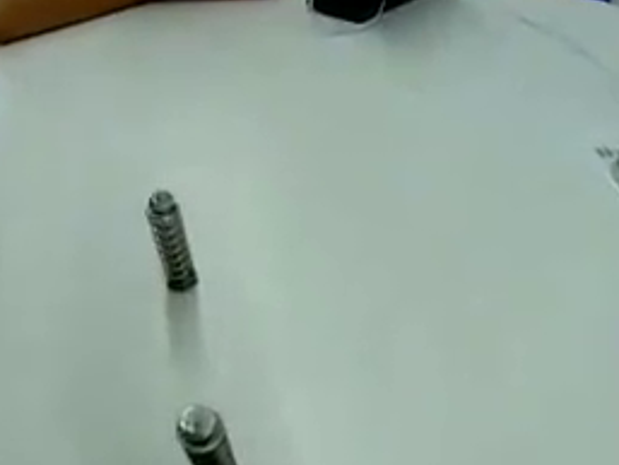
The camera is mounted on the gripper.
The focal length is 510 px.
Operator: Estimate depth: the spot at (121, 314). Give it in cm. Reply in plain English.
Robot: It's about 24.1 centimetres away.
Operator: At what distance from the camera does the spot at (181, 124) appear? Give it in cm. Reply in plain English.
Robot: 36.5 centimetres or so.
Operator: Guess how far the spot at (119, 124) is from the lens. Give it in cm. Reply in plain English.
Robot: The depth is 36.9 centimetres.
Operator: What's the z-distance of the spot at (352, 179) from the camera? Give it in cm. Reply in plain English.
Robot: About 31.9 centimetres from the camera.
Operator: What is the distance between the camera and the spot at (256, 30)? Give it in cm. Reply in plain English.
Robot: The depth is 49.7 centimetres.
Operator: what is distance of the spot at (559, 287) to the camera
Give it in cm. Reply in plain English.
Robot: The depth is 26.6 centimetres.
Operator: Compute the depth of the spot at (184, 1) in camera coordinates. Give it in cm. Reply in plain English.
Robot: About 58.3 centimetres.
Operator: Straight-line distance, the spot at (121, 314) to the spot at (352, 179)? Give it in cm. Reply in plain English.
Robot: Around 16.2 centimetres.
